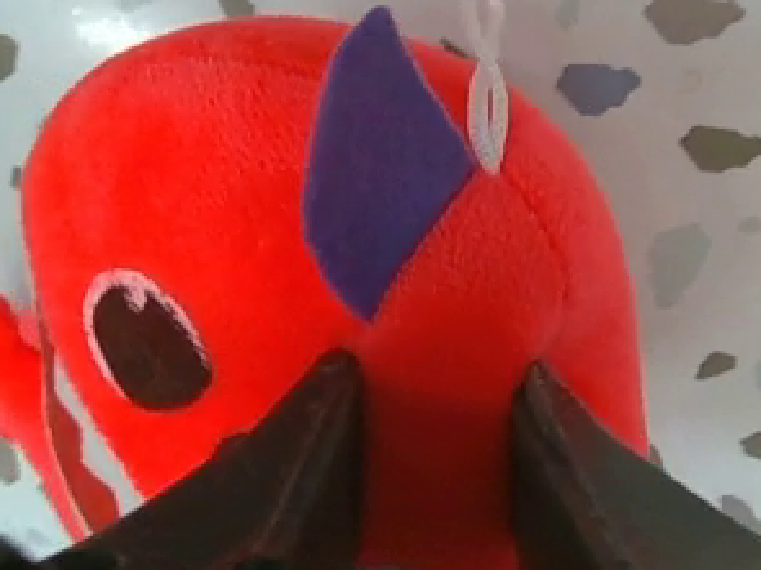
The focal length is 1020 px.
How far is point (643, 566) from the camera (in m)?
0.072
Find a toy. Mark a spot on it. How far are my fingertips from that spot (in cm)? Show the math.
Where the fingertips would meet: at (434, 370), depth ≈ 14.9 cm
Toy: at (259, 194), depth ≈ 14.7 cm
Ahead = object depth − fingertip depth = 14.7 − 14.9 = -0.2 cm
Right of the fingertips ≈ -2.5 cm
Down from the fingertips ≈ -2.6 cm
Total distance = √(ahead² + right² + down²) = √((-0.2)² + (-2.5)² + (-2.6)²) = 3.6 cm
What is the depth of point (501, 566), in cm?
14.2
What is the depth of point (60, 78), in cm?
27.3
